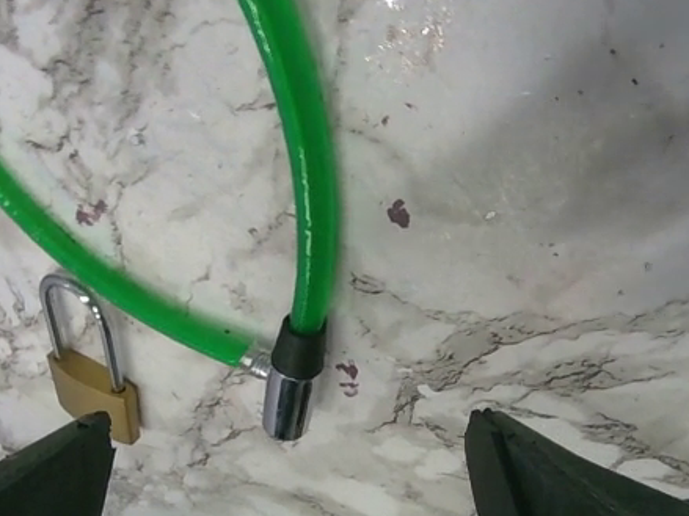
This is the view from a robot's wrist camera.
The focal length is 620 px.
Is the target, the small brass padlock, left or right of where the fingers are? -> Left
how far till the fingertips are even with the silver cylinder near column 287, row 394 -> About 0.064 meters
If I'm looking through this camera, how far away is the small brass padlock? -> About 0.340 meters
